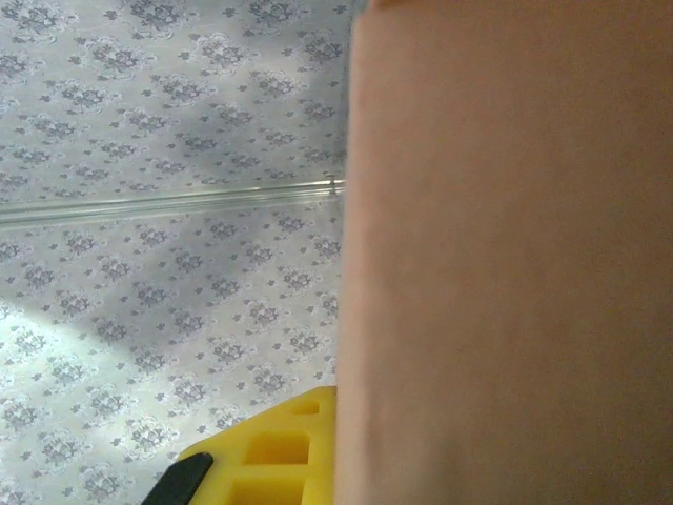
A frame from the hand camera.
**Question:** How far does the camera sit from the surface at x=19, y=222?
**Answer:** 76.0 cm

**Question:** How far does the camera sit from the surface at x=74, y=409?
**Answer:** 64.8 cm

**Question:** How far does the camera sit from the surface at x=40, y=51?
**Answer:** 48.4 cm

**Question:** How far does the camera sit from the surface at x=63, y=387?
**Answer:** 66.0 cm

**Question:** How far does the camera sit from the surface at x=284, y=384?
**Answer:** 68.6 cm

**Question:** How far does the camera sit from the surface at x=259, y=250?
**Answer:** 77.6 cm

